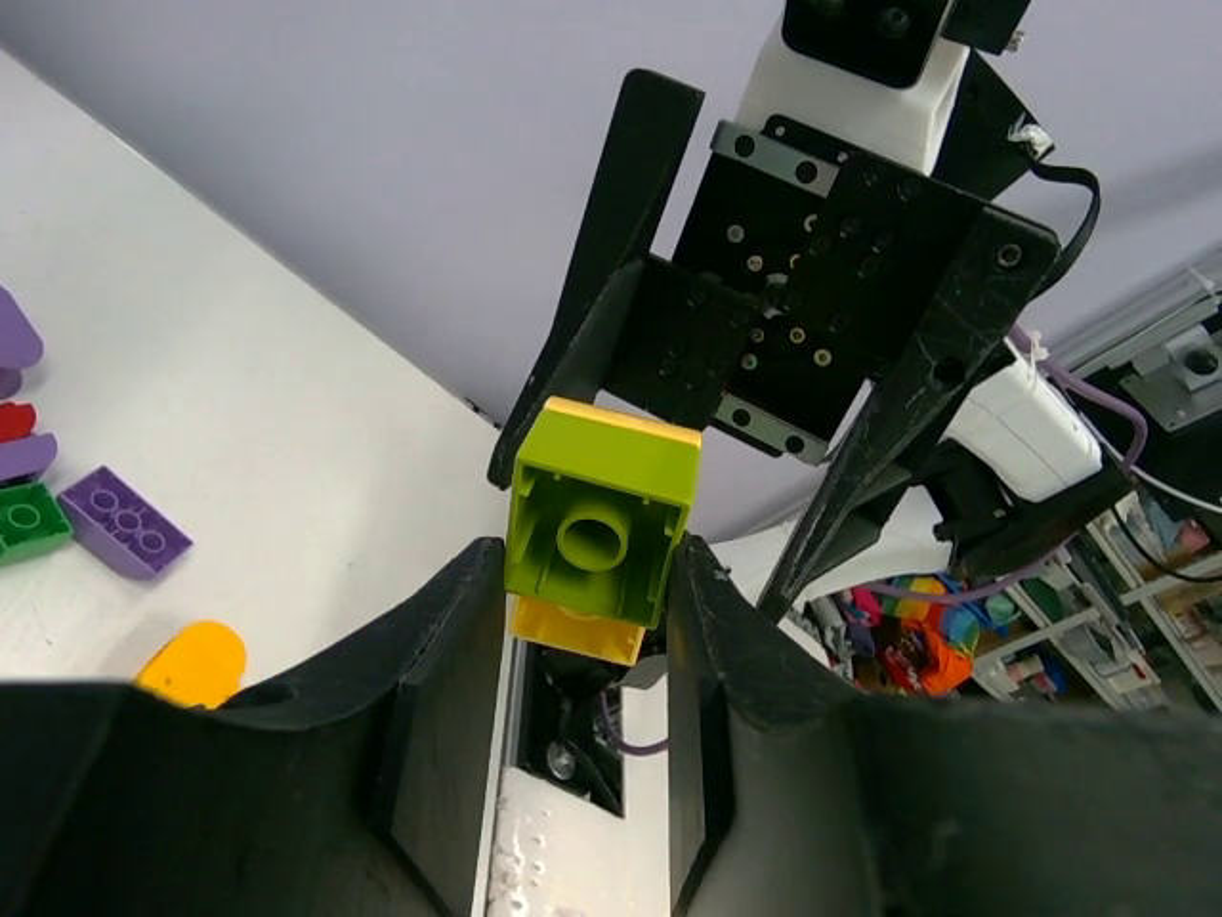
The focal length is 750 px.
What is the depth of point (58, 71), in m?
0.584
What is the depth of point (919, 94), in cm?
19.9
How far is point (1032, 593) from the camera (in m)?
2.974
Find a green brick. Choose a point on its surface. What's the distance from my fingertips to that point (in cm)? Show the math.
Where the fingertips would meet: at (575, 555), depth ≈ 14.9 cm
Green brick: at (35, 526), depth ≈ 36.1 cm
Forward = object depth - fingertip depth = 36.1 - 14.9 = 21.2 cm
Right of the fingertips ≈ -27.3 cm
Down from the fingertips ≈ 1.0 cm
Straight-line distance = √(forward² + right² + down²) = √(21.2² + (-27.3)² + 1.0²) = 34.6 cm
